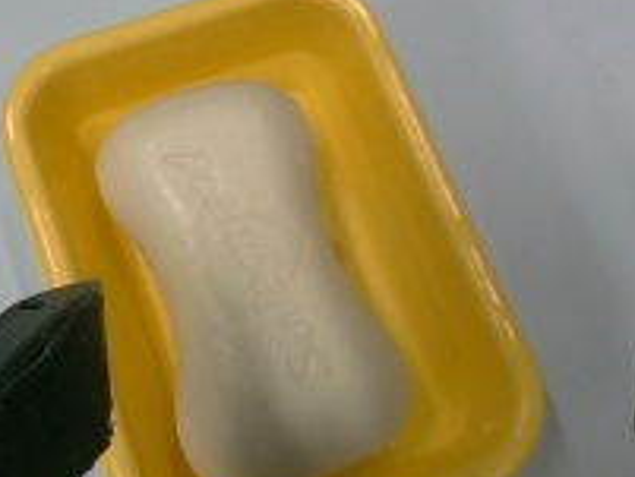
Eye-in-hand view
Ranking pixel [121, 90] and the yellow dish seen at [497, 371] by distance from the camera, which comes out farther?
pixel [121, 90]

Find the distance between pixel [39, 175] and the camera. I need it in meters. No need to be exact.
0.15

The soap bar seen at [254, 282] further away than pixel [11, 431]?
Yes.

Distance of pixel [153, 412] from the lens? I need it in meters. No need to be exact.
0.15

